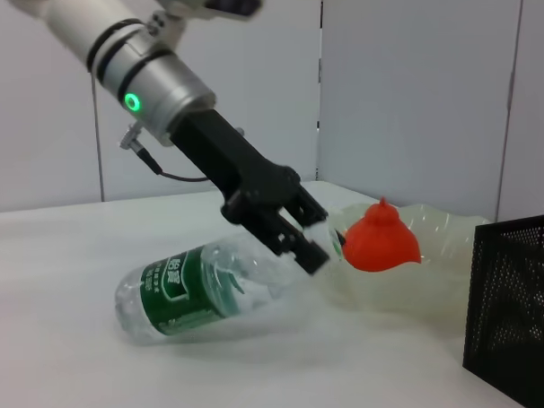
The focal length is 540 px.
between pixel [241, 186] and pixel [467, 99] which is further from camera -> pixel [467, 99]
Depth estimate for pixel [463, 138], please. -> 74.9 centimeters
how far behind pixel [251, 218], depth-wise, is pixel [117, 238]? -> 32.8 centimeters
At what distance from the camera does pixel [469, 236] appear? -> 60.0 centimeters
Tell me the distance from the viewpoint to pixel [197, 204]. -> 88.2 centimeters
